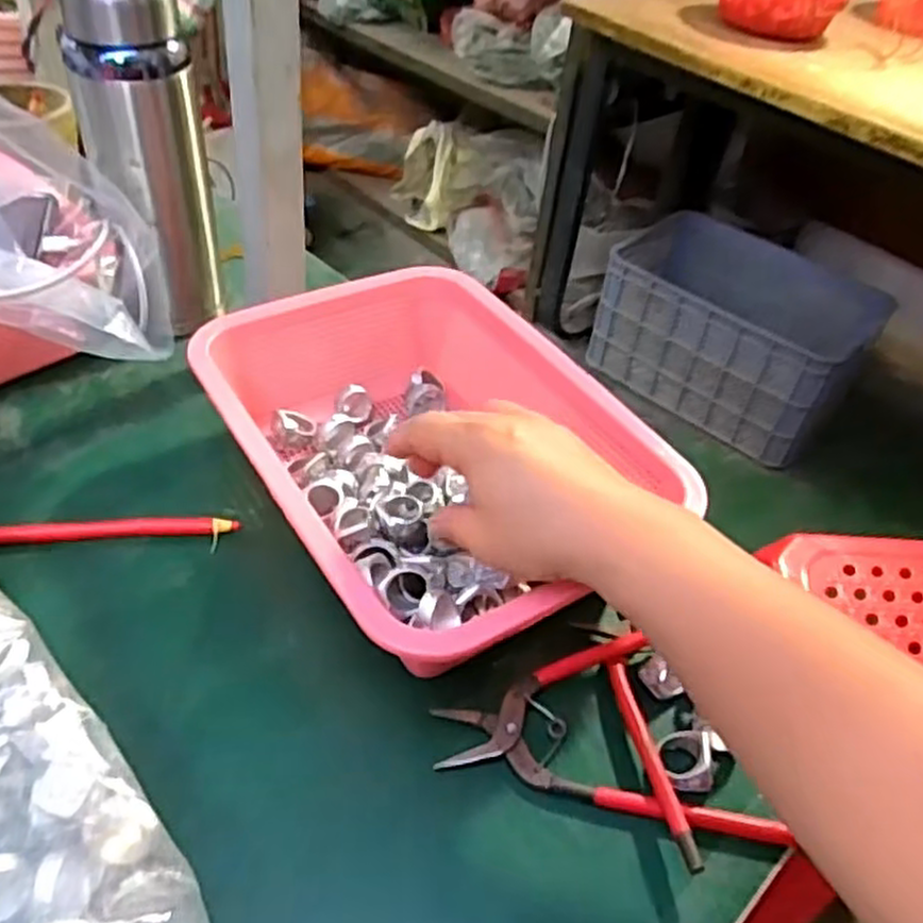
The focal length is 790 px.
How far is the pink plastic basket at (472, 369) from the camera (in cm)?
44.8
